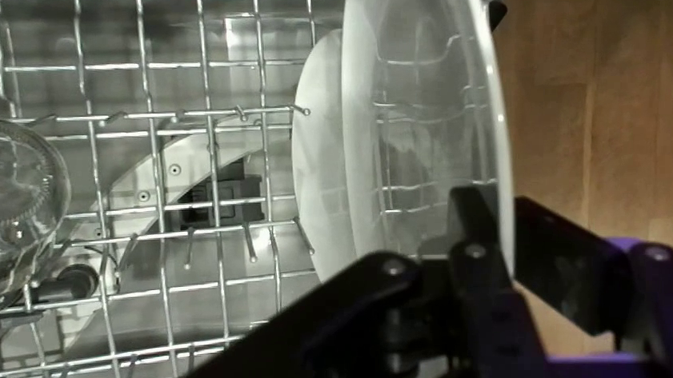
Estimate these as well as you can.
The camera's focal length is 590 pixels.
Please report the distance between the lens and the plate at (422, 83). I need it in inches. 8.1
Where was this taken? It was taken over an open dishwasher's wire rack, with a wood floor beside it.
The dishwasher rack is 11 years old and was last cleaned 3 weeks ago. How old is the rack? 11 years
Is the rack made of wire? Yes, the rack is a grid of metal wires with upright prongs.
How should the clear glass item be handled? Grip it gently but securely by the rim, and avoid knocking it against anything hard.
